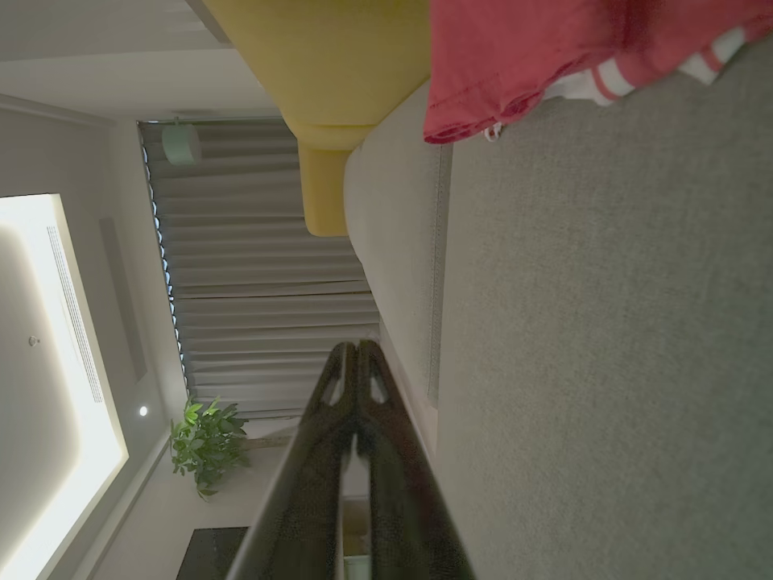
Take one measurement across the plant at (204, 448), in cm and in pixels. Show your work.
Physical size ≈ 59.6 cm
Edge pixels: (170, 452), (242, 444)
Size in pixels = √((242 - 170)² + (452 - 444)²) = 72 px
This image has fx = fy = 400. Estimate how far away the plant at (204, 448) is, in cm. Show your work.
Depth = focal length × physical size / size in pixels = 400 × 59.6 / 72 = 331.1 cm
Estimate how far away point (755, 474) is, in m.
0.104
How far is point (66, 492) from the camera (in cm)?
289.6
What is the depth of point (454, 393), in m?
0.354
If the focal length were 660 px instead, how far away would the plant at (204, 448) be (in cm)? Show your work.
Depth = focal length × physical size / size in pixels = 660 × 59.6 / 72 = 546.3 cm
